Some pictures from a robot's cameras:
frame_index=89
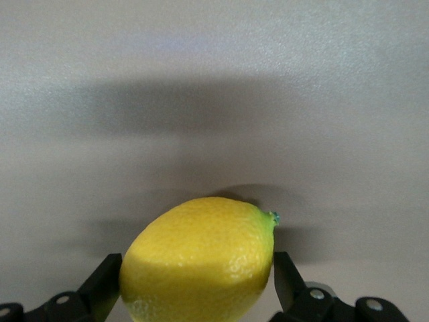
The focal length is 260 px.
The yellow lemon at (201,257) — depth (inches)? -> 4.4 inches
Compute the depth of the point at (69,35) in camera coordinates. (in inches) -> 5.3 inches
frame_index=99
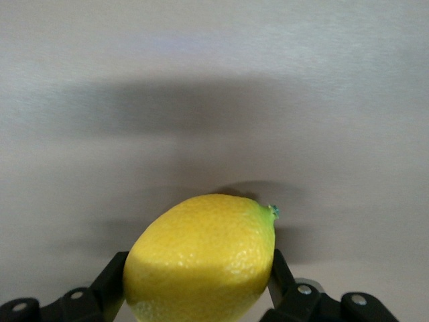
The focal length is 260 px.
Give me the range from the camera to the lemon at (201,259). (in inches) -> 4.4 inches
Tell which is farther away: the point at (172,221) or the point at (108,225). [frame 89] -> The point at (108,225)
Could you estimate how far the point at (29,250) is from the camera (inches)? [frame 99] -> 7.1 inches
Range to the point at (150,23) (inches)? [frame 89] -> 5.1 inches
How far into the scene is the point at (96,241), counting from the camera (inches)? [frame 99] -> 6.8 inches
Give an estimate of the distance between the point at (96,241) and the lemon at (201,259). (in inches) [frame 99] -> 3.8 inches
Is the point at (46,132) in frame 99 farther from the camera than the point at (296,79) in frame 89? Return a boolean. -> True
